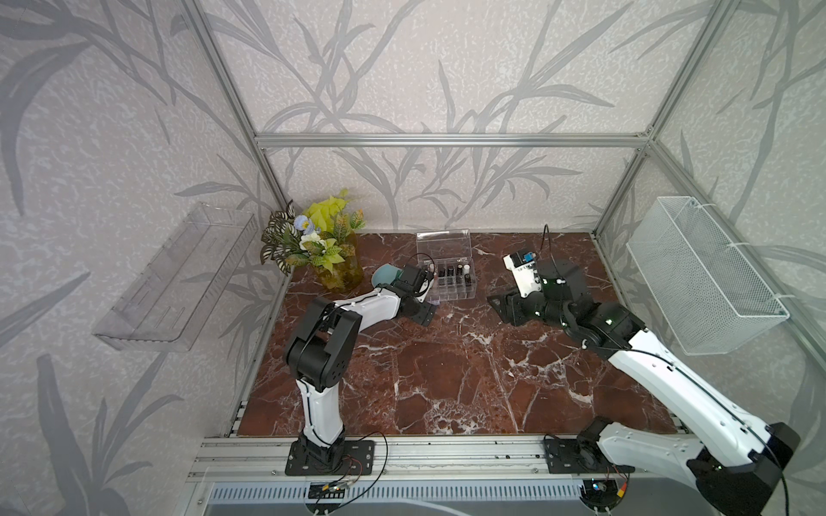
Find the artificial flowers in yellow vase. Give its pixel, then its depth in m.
(322, 237), 0.898 m
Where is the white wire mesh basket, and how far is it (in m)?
(713, 303), 0.622 m
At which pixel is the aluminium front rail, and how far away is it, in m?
(216, 457), 0.767 m
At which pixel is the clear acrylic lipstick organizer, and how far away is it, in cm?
(451, 248), 118.3 cm
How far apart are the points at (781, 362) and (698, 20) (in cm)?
78.4
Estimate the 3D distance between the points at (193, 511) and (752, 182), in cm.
140.6
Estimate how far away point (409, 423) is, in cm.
80.1
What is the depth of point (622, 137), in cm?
96.2
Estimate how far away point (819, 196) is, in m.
0.564
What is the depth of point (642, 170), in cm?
101.8
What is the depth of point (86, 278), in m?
0.523
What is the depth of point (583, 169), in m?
1.072
